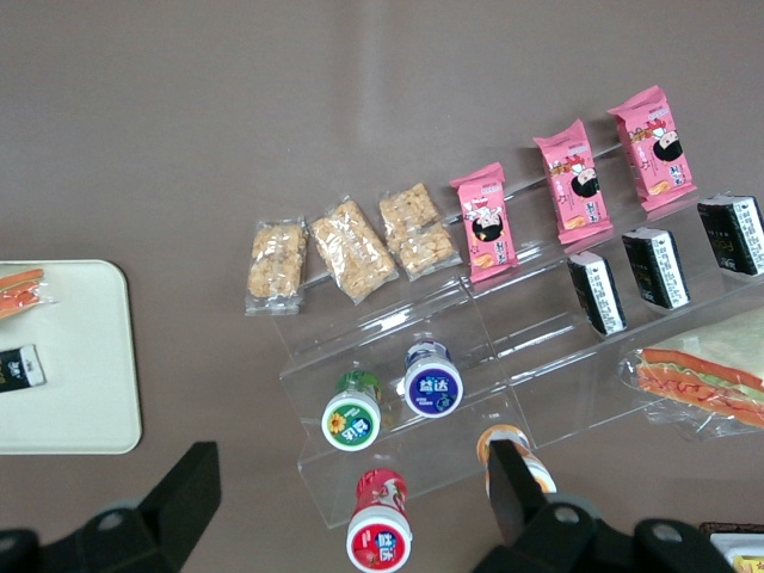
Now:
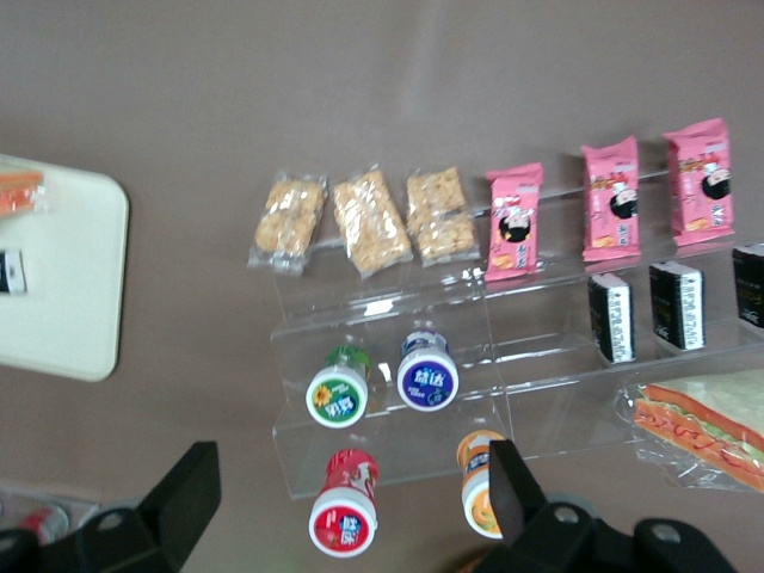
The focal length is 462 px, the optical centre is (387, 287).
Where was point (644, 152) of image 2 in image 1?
[594, 131]
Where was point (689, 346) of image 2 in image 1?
[675, 304]
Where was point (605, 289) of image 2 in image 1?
[583, 267]
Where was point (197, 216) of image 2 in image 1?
[191, 278]
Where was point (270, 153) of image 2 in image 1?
[247, 205]
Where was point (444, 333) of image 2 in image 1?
[443, 340]
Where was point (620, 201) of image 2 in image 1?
[581, 181]
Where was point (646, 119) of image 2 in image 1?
[590, 100]
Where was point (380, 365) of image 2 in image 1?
[391, 383]
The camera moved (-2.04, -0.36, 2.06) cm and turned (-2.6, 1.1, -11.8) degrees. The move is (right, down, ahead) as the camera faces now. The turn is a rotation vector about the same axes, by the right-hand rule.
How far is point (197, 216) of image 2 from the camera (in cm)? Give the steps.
Same point in image 1: (191, 278)
Lens distortion: small
Corrected for the turn = (191, 278) rotated by (2.6, -1.1, 11.8) degrees = (188, 216)
Shift in x = 188 − 197 = -9 px, too small to triangulate
Estimated depth ≈ 56.7 cm
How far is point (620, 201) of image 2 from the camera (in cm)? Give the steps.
Same point in image 1: (581, 181)
Lens distortion: small
Corrected for the turn = (581, 181) rotated by (2.6, -1.1, 11.8) degrees = (592, 201)
Shift in x = 592 − 620 = -28 px
Pixels from centre = 592 − 387 = 205 px
Depth = (focal length × move right − pixels from centre × move ahead) / shift = (462 × (-2.04) − 205 × 2.06) / (-28) = (-942.48 − 422.3) / (-28) = -1364.78 / (-28) = 48.7 cm
